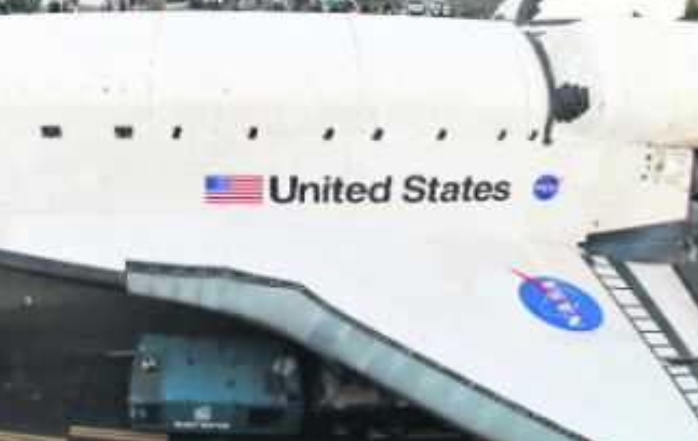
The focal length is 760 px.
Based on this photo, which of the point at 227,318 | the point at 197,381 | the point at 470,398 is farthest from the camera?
the point at 227,318

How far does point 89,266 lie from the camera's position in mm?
11691

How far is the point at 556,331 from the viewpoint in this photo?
11887 millimetres

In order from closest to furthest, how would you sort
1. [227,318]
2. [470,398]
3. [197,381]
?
1. [470,398]
2. [197,381]
3. [227,318]

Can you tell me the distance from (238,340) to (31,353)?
4.12 m

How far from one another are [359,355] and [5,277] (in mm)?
8800

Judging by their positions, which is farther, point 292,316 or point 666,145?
point 666,145

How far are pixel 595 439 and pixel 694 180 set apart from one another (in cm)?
604

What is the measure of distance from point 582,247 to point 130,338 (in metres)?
8.37

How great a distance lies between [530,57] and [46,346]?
10195 millimetres

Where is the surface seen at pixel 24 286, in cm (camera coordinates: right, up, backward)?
(-680, -141, -1554)

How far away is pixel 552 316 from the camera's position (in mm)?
12111

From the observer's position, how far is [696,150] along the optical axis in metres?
14.2

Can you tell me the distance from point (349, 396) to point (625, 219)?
5.70 metres

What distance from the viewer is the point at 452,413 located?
10.7 metres

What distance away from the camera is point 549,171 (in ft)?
43.6

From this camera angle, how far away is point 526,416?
1040 centimetres

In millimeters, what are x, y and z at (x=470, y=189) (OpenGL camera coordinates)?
(1935, 550, -12996)

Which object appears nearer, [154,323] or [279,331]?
[279,331]

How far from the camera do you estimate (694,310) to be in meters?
13.6

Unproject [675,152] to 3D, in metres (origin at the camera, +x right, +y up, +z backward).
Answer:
(5.42, 1.21, -13.78)

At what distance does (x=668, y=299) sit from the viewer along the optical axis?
13.5m

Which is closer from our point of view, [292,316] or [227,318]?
[292,316]
